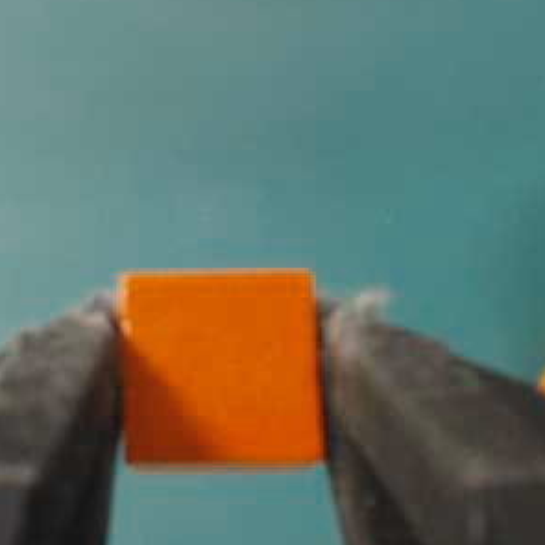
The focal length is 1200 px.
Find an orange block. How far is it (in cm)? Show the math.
Position in the image: (218, 344)
Endpoints: (220, 272), (224, 464)
Size in pixels = sqrt((224 - 220)^2 + (464 - 272)^2) = 192 px
Real size ≈ 2.2 cm
Distance = focal length * real size / size in pixels = 1200 * 2.2 / 192 = 13.8 cm
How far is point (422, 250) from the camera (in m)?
0.332
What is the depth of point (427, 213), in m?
0.333
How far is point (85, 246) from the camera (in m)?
0.337
